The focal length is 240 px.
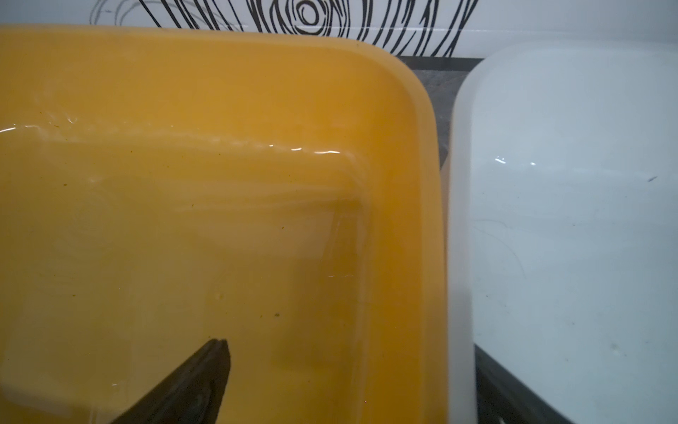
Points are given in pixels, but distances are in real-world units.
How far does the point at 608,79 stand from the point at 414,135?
11.0 centimetres

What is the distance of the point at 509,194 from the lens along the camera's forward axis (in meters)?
0.158

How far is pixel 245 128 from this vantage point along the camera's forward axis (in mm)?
172

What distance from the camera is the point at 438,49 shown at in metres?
0.238

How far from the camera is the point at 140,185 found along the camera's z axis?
177 millimetres

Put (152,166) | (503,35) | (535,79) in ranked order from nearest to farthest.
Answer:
(535,79), (152,166), (503,35)

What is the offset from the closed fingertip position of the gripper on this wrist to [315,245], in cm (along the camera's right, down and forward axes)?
(-1.4, -3.1, 5.9)

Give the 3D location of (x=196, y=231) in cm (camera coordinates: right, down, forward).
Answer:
(-9.7, 1.1, 16.3)

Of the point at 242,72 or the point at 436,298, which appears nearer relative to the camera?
the point at 436,298

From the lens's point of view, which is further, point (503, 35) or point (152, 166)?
point (503, 35)

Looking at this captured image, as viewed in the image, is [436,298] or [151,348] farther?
[151,348]

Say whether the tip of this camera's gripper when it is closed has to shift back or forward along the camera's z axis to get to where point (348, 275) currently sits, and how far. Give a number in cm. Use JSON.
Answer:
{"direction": "forward", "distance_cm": 5.1}

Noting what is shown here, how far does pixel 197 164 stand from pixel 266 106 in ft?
0.233

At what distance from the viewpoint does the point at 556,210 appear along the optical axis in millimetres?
153

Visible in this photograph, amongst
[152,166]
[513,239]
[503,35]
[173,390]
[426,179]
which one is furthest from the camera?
[503,35]

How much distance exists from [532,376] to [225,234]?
0.196 meters

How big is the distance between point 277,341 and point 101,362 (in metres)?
0.105

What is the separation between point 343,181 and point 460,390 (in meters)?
0.123

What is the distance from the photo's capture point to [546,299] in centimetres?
13.7

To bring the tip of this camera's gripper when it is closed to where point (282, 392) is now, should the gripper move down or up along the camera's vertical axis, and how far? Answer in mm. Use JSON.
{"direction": "down", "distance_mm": 41}

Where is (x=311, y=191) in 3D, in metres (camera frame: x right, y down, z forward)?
(-0.018, -0.015, 0.167)

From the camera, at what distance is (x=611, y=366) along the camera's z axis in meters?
0.126

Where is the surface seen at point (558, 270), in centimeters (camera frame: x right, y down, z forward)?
(13.4, 3.2, 14.2)

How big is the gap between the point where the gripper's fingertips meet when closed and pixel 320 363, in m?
0.047

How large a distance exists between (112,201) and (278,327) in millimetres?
152

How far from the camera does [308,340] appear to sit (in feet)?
0.448

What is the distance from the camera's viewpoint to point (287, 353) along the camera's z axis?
13.5 centimetres
